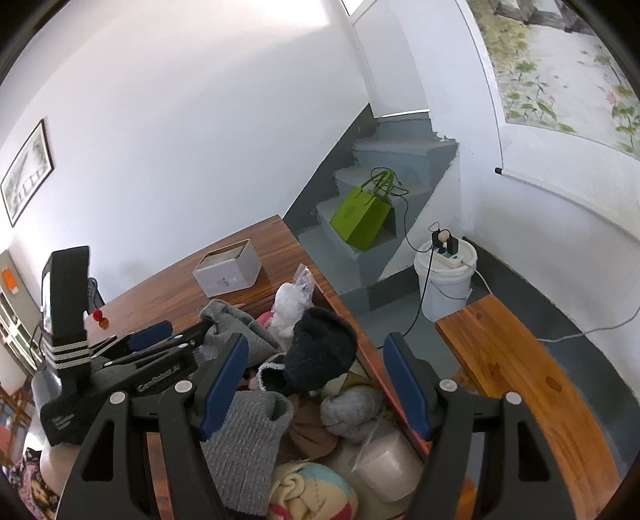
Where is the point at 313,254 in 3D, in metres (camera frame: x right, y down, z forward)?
(-0.009, -0.124, 1.641)

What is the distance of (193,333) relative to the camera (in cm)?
18.1

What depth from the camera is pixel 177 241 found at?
177.4 cm

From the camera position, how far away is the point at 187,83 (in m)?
1.19

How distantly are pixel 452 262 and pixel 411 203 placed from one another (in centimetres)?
33.4

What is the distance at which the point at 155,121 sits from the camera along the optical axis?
1.27 m

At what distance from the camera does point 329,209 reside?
1753 millimetres

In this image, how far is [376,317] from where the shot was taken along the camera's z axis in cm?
127.2

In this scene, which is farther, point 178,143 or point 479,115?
point 178,143

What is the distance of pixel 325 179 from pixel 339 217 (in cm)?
74.8

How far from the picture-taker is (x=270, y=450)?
114 mm

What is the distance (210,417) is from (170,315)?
1.473ft

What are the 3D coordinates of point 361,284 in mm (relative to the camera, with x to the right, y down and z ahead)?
(233, 60, 1224)

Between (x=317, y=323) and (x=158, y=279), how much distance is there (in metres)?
0.67

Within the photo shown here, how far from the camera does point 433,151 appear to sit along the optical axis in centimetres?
93.8

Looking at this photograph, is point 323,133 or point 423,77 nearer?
point 423,77

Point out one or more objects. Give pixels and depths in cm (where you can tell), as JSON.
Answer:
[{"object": "wooden bench", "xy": [520, 380]}, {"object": "sock", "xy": [228, 320], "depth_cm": 20.3}]

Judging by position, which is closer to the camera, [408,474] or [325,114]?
[408,474]
